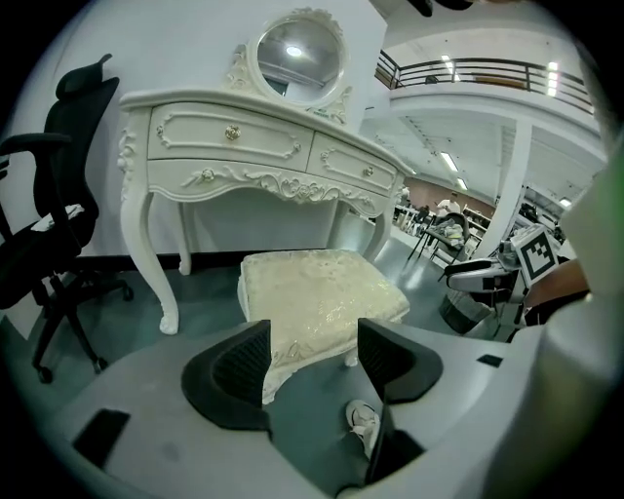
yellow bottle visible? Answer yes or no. no
